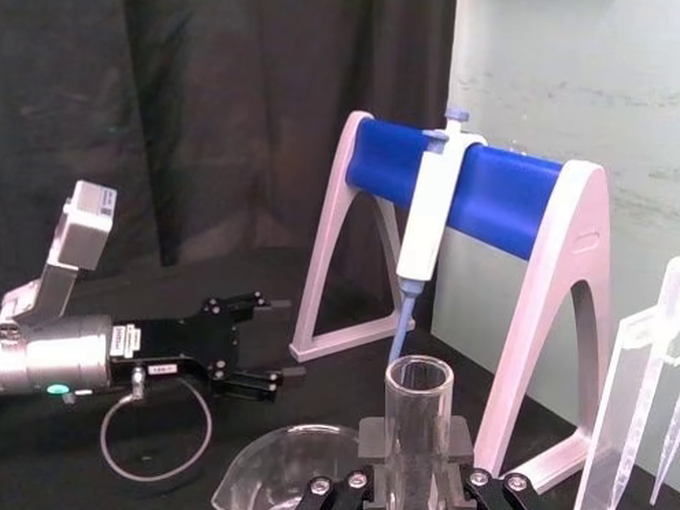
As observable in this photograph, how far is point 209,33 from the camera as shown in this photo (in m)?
0.785

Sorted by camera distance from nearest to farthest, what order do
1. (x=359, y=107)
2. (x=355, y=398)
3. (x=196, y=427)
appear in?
(x=196, y=427) < (x=355, y=398) < (x=359, y=107)

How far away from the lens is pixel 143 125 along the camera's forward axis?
0.791 metres

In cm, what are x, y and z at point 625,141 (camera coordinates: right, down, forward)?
(38.7, -15.3, 70.7)

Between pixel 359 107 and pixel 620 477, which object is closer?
pixel 620 477

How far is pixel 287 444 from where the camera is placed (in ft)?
1.101

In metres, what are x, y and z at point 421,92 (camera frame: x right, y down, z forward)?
(0.137, -0.271, 0.897)

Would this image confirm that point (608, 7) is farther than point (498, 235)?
Yes

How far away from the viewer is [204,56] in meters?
0.796

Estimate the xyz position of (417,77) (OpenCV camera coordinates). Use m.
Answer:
(0.128, -0.293, 0.887)

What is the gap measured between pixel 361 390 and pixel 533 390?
496mm

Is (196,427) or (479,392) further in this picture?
(479,392)

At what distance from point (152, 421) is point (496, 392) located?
330 millimetres

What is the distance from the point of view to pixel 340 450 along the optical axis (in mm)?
336

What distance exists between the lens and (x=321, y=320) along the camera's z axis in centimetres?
72.1

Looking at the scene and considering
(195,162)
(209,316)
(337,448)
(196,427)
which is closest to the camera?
(337,448)

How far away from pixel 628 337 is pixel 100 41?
71.0cm

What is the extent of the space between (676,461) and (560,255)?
0.571 meters

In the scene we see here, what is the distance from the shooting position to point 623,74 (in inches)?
27.27

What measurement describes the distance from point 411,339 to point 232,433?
10.35 inches

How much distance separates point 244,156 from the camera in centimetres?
88.6

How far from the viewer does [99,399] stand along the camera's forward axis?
1.822 ft

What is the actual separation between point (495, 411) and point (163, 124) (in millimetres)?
639
